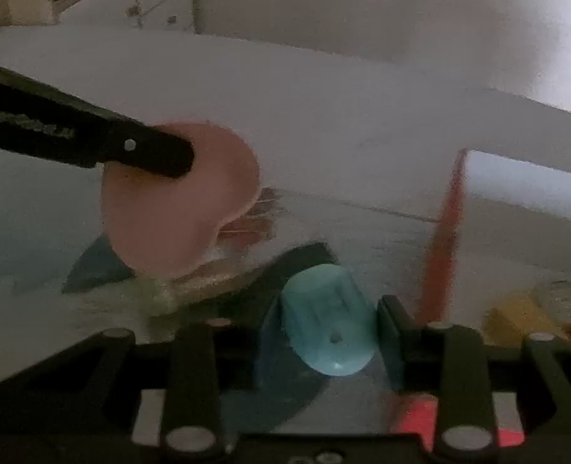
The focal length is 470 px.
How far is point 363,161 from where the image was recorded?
495mm

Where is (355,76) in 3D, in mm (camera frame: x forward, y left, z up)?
(610, -94, 212)

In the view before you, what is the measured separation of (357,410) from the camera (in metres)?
0.314

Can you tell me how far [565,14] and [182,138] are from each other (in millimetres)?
1251

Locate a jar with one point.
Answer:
[203, 282]

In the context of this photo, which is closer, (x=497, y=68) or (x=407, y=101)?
(x=407, y=101)

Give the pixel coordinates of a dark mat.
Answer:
(306, 260)

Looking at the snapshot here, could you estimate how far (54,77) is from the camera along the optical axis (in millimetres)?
634

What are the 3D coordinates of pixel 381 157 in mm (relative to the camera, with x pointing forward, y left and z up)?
(499, -104, 81)

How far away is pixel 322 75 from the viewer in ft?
2.010

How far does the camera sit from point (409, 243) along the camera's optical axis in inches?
16.44

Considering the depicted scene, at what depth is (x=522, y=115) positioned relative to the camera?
55.5 centimetres

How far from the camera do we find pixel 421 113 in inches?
21.87

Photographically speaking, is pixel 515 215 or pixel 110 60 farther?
pixel 110 60

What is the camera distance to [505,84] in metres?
1.217

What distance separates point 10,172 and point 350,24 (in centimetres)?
105.0

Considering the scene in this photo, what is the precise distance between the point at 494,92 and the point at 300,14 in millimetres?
842

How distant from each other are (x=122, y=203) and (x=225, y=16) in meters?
1.310

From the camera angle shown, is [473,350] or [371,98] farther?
[371,98]

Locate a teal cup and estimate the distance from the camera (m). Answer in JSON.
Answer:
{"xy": [328, 323], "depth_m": 0.129}
